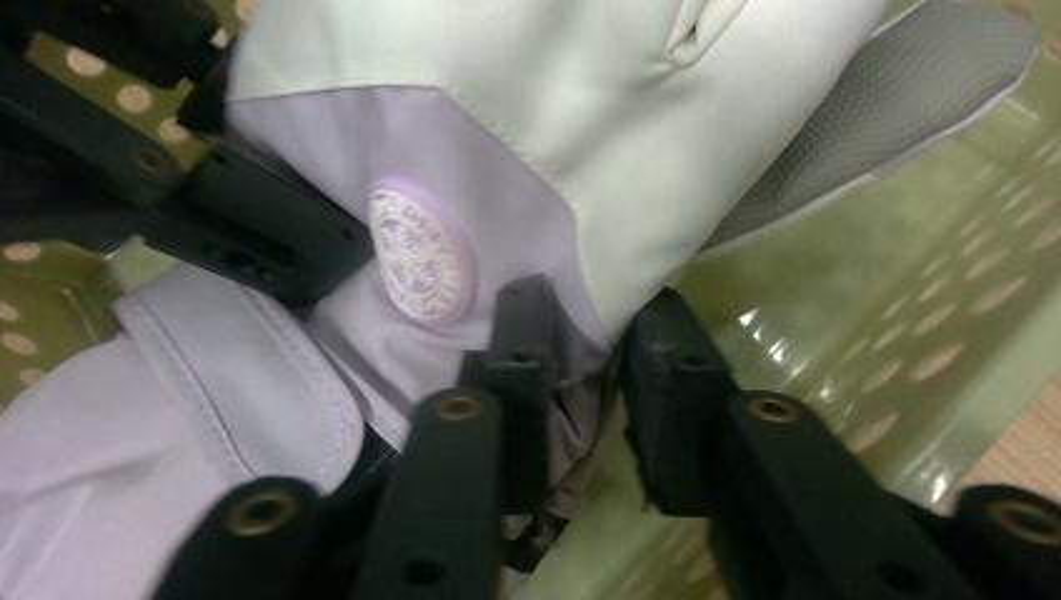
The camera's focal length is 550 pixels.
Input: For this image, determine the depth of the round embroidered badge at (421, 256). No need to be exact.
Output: Approx. 9 centimetres
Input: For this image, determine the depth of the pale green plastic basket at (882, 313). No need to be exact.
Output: Approx. 15 centimetres
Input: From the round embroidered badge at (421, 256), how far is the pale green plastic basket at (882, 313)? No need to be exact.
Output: Approx. 13 centimetres
